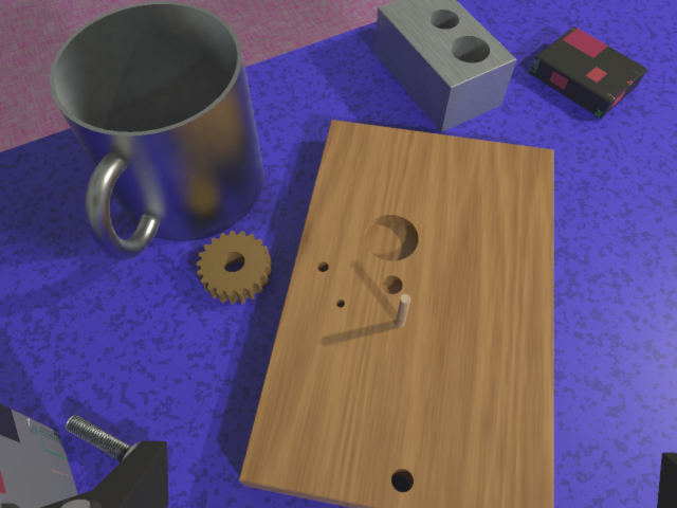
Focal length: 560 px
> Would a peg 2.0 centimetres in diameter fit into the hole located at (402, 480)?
No.
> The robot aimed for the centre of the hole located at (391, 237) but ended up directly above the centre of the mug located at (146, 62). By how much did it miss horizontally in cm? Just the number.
12.8
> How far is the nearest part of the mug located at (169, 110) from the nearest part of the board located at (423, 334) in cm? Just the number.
3.4
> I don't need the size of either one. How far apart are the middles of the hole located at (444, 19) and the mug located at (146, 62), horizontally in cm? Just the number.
18.1
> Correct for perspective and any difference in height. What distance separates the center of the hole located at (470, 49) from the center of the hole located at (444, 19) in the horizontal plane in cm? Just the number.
3.0
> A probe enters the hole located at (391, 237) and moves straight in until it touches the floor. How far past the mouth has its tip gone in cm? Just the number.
0.7
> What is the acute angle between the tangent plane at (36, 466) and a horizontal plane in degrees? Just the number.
90
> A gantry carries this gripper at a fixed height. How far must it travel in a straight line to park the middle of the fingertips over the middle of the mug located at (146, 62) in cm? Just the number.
21.6
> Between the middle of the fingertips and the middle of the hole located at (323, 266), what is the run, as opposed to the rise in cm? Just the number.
12.1
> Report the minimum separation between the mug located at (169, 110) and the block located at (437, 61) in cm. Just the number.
10.7
